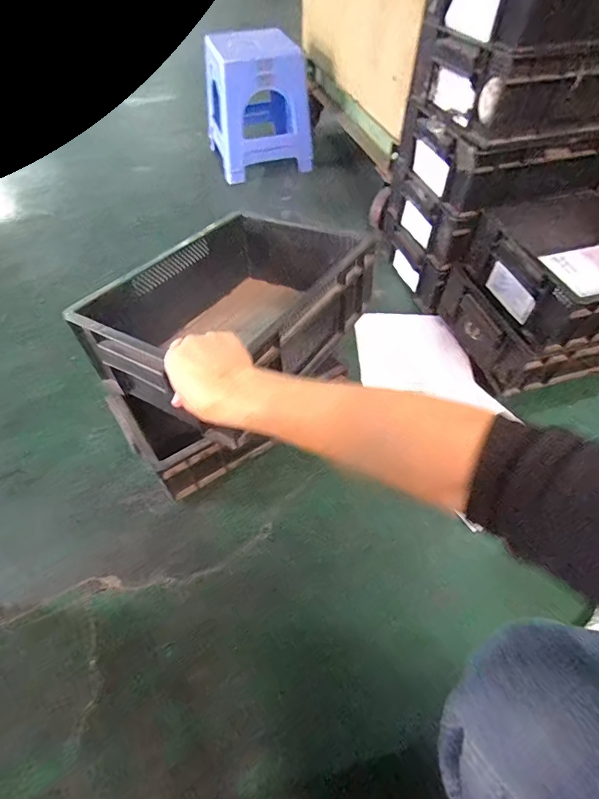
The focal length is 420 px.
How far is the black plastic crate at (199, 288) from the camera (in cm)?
57.0
